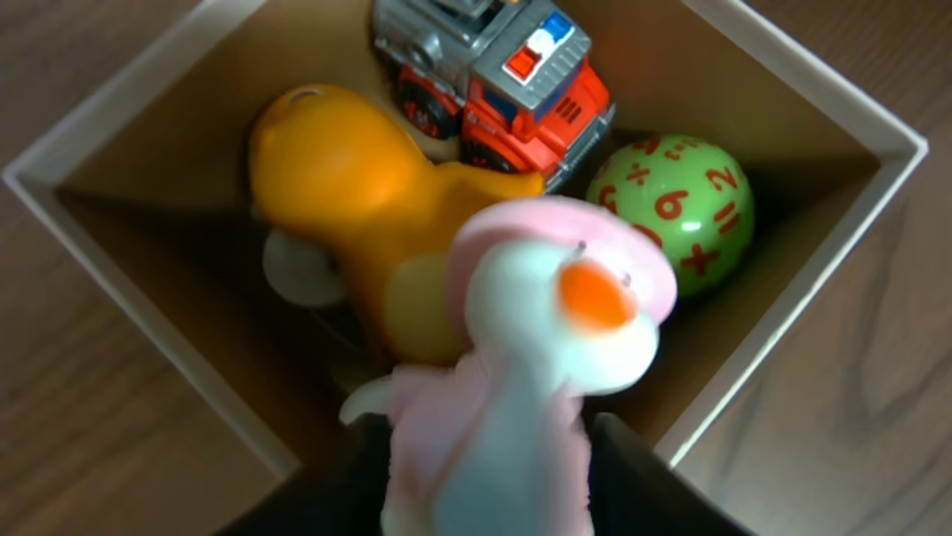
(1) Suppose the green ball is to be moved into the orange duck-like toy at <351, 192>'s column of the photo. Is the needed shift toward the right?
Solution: No
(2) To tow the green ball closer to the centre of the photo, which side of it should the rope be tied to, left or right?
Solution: Left
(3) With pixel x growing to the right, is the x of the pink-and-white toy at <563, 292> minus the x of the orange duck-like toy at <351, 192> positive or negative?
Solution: Positive
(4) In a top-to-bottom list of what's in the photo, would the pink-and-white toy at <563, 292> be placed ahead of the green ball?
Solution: No
